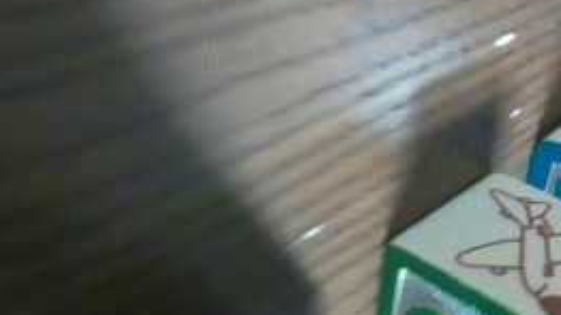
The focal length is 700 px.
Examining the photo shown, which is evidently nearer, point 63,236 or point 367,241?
point 63,236

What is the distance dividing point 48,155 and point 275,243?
0.108 ft

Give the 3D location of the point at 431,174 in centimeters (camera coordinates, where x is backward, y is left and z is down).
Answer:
(-10.5, -2.3, 0.3)

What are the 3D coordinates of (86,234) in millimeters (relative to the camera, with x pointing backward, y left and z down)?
(-63, 17, 7)

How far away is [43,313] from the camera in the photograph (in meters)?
0.06

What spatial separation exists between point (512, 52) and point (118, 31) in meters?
0.07

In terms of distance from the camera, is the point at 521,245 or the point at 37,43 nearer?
the point at 37,43

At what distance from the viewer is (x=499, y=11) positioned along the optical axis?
10.2 cm

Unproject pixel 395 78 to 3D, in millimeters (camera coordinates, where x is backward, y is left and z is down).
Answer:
(-88, -15, -10)

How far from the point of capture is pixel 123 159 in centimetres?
6.3

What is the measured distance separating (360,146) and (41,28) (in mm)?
46

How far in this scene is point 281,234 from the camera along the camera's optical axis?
83 millimetres

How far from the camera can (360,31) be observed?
80 mm

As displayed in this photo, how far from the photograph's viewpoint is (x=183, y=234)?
2.81 inches

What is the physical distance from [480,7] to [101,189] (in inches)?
2.41

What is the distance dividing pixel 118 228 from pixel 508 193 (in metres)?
0.07

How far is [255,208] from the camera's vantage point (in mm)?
78

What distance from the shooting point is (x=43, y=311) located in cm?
6.2

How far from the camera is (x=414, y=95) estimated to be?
0.09 metres
